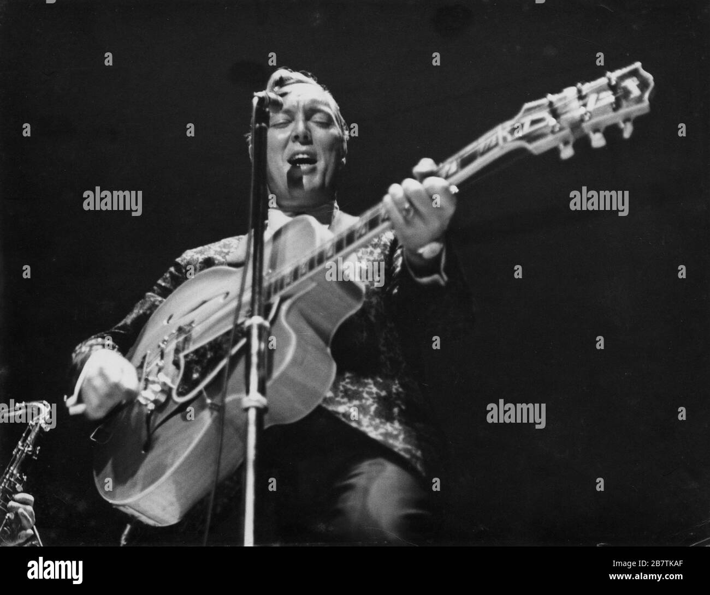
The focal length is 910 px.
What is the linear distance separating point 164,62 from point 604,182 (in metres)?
1.30

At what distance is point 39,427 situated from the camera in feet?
8.30

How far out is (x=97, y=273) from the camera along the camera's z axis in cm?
257

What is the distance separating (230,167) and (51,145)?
524mm

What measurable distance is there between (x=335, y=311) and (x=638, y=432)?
35.1 inches

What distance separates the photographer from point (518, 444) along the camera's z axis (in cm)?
247

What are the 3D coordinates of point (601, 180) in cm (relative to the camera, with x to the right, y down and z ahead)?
(69, -33, 254)

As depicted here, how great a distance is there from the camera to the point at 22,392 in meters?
2.54

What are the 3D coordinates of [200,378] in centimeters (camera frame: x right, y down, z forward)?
(-41, 22, 240)

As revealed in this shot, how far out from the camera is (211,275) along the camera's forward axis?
98.2 inches

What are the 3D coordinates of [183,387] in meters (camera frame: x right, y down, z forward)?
(-0.46, 0.24, 2.42)

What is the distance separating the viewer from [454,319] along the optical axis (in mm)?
2477

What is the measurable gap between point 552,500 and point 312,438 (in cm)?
67

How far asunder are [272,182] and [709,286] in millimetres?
1246

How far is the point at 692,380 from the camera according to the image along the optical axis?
8.18 feet

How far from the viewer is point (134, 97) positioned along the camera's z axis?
262 cm

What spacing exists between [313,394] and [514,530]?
0.66 meters

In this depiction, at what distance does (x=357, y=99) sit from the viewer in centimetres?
256
